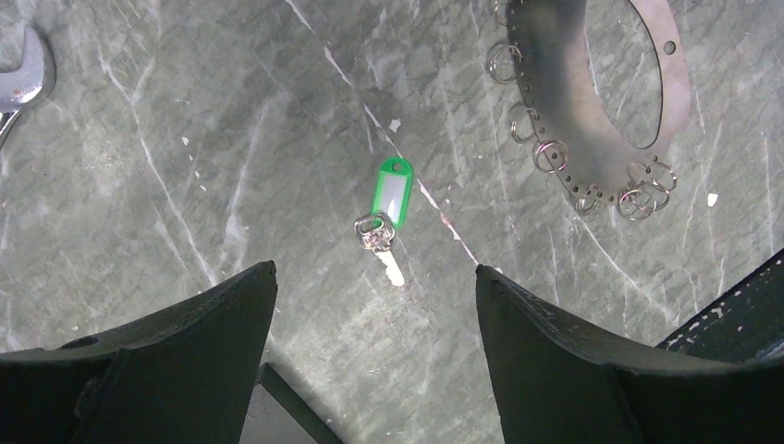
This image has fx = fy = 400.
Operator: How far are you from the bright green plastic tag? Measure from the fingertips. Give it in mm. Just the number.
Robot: 119
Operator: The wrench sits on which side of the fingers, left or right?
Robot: left
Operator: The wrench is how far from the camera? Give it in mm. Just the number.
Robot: 216
